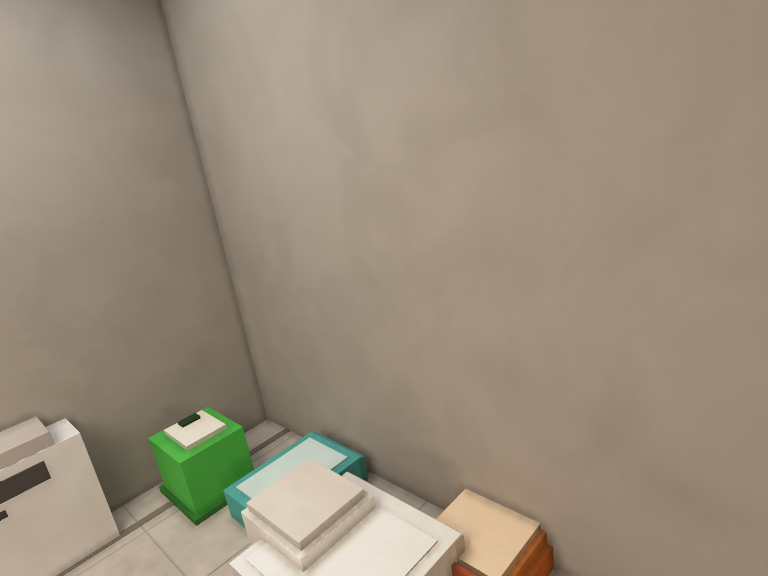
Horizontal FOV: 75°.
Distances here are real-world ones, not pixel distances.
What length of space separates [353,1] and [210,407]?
2.011m

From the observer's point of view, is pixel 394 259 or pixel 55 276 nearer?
pixel 394 259

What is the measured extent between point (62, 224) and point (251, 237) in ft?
2.462

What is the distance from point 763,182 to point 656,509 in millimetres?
888

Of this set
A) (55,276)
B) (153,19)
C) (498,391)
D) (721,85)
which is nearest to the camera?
(721,85)

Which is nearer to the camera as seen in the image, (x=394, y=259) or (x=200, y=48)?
(x=394, y=259)

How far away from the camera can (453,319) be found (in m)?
1.630

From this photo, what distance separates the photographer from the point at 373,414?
212.1 centimetres

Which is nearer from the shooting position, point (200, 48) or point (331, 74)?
point (331, 74)

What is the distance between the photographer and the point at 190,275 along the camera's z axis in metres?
2.441

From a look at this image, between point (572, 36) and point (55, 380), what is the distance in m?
2.232

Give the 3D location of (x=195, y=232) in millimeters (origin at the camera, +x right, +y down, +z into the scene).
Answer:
(-917, -270, 2435)

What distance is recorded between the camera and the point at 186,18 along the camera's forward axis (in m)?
2.113

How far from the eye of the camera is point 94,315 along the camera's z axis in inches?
84.78

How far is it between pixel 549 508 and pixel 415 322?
739 mm

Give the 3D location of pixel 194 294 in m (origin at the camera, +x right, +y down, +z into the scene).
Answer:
(-0.933, 0.032, 2.466)

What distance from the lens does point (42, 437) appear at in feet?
6.196

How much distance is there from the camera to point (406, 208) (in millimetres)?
1613

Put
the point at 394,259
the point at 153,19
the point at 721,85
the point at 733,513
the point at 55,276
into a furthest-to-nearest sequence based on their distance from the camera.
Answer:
the point at 153,19 > the point at 55,276 > the point at 394,259 > the point at 733,513 > the point at 721,85

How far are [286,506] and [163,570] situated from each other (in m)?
0.681

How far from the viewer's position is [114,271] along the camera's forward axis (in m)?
2.192

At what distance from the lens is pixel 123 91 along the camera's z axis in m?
2.139

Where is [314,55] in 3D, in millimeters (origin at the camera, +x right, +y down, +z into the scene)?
(-232, -776, 1672)
